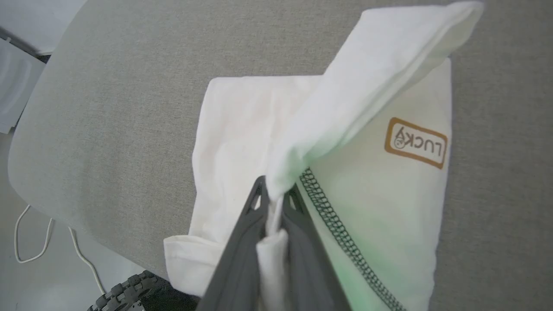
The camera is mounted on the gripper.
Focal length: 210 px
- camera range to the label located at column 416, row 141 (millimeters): 130
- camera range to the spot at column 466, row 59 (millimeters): 160
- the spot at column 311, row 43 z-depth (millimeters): 201
